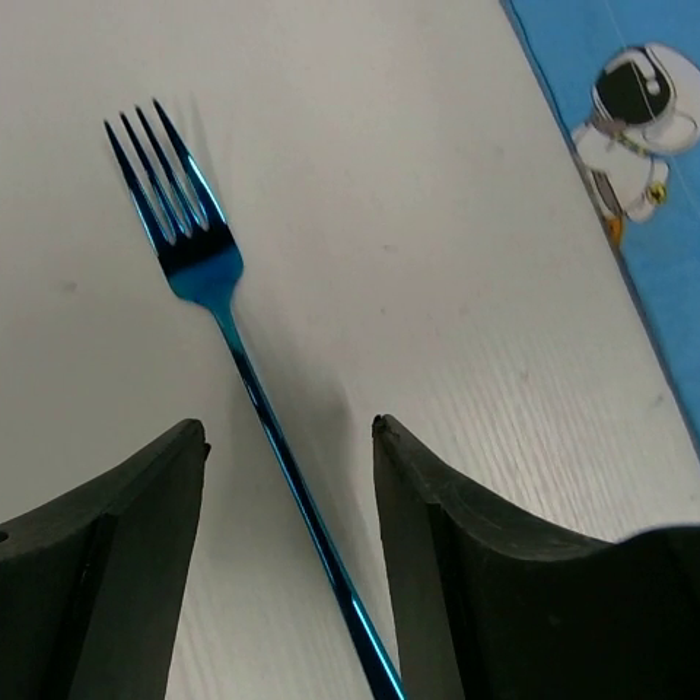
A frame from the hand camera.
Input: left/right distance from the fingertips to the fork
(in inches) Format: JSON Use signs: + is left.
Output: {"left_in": 1.3}
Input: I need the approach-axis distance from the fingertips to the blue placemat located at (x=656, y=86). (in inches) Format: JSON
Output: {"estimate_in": 3.7}
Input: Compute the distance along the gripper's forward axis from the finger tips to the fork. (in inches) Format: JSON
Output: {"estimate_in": 2.6}
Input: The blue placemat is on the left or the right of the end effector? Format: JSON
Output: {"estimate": "right"}
